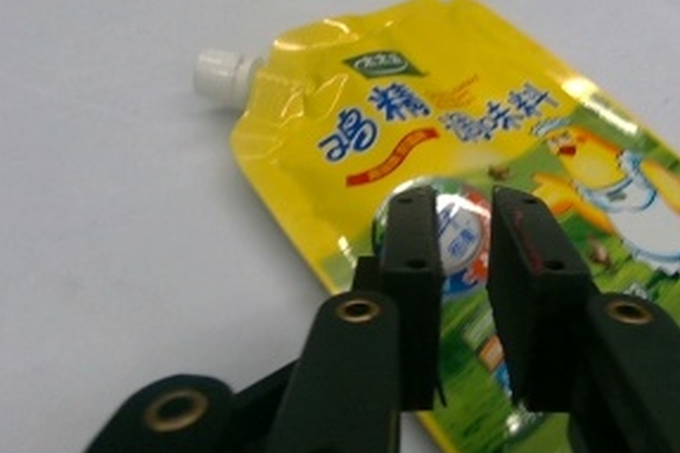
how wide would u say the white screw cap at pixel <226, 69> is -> Looks like 2.3 centimeters.
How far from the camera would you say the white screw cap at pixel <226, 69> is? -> That's 20.2 centimeters.
